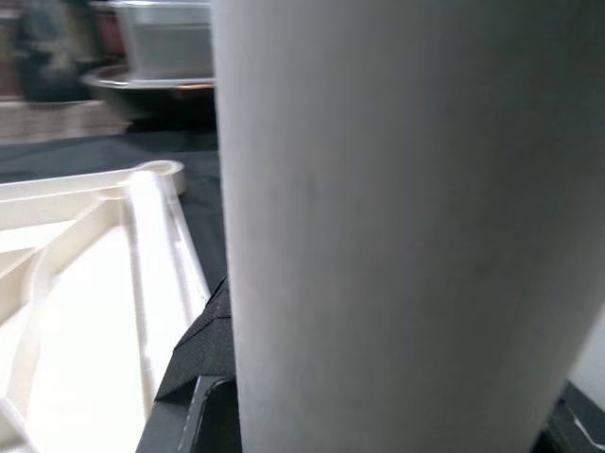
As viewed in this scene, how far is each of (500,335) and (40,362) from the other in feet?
0.945

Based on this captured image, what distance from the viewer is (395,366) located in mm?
49

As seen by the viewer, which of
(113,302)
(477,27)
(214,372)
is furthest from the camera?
(113,302)

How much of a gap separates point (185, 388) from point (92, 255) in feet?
1.108

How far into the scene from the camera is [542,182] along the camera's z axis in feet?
0.133

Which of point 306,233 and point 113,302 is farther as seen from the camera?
point 113,302

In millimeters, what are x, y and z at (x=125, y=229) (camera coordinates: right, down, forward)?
(-175, 8, 376)

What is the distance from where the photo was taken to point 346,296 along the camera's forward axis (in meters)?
0.046

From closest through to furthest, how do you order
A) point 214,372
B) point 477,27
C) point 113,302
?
point 477,27 < point 214,372 < point 113,302

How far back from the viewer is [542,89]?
0.122 feet

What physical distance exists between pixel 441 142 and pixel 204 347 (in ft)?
0.175

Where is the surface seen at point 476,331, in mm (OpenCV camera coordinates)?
(21, 14, 47)

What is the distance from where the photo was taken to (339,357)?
0.050m

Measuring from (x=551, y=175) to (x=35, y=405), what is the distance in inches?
10.94

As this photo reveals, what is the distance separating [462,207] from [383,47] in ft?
0.061

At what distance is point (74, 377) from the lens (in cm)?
23.7

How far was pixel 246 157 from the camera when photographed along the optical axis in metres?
0.045

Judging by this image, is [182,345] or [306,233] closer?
[306,233]

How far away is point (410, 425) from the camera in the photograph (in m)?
0.053

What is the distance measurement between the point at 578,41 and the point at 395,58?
0.017m

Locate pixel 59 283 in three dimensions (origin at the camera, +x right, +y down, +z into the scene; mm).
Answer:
(-202, 51, 315)

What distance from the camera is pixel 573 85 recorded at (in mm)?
37

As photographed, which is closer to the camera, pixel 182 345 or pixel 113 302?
pixel 182 345
